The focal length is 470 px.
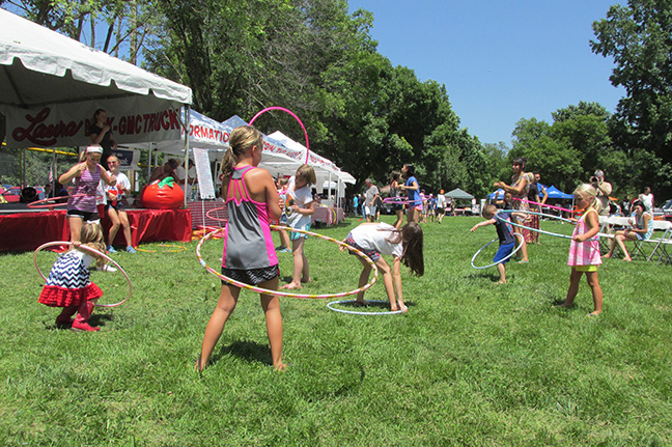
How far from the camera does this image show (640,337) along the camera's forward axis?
4918 mm

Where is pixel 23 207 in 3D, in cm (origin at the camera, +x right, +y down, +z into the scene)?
(-638, -32, 959)

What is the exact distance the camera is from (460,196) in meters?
55.8

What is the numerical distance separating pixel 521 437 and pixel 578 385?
1067 mm

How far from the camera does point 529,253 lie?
1132 centimetres

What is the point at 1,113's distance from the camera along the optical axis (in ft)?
45.9

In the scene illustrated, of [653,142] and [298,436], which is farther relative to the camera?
[653,142]

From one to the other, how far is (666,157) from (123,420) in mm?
44410

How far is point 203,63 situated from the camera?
19.8 metres

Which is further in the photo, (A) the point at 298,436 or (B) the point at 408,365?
(B) the point at 408,365

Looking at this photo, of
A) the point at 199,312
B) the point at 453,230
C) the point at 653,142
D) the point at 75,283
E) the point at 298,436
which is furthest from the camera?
the point at 653,142

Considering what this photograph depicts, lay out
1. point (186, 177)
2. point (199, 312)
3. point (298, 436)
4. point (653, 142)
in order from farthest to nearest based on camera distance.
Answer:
point (653, 142) → point (186, 177) → point (199, 312) → point (298, 436)

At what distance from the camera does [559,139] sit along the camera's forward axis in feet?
201

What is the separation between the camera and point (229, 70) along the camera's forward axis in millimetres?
17812

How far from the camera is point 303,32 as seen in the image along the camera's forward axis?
73.6 ft

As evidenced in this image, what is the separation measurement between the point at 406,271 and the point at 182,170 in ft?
43.8

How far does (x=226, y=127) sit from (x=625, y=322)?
12.2m

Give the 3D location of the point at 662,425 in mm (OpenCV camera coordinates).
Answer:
(2170, 1345, 3125)

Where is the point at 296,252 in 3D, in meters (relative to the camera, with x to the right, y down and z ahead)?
(-0.58, 0.42, 6.87)

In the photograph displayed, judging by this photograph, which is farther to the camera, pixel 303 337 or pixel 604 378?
pixel 303 337

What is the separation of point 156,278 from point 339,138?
29404 mm

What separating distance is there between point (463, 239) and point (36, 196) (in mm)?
13634

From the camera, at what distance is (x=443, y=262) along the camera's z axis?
381 inches
